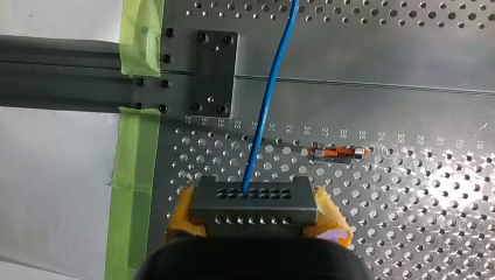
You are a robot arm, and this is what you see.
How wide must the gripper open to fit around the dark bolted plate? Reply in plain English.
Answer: The true width of the dark bolted plate is 0.050 m.
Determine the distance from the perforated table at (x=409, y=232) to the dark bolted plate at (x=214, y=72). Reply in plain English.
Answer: The direct distance between the perforated table and the dark bolted plate works out to 0.279 m.
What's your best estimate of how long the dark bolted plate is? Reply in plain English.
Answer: The longest visible dimension of the dark bolted plate is 0.098 m.
